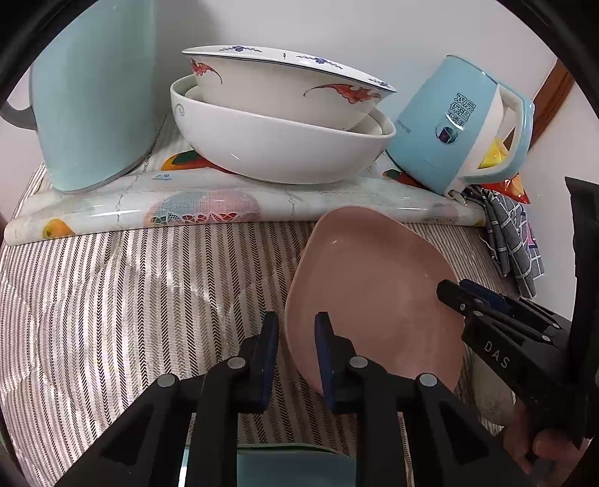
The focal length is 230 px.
the spot at pixel (279, 447) depth value: 7.5 cm
distance camera to the glossy fruit-printed mat located at (210, 213): 14.2 cm
range to the spot at pixel (463, 211): 24.1 cm
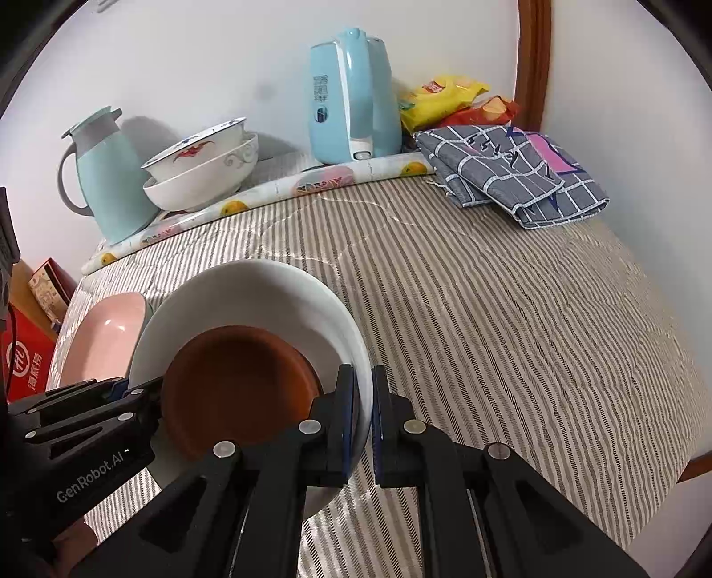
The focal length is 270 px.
the folded checked cloth located at (516, 173) depth value: 28.8 cm
distance camera to the spot at pixel (537, 455): 14.1 cm
range to the spot at pixel (515, 341): 19.6 cm
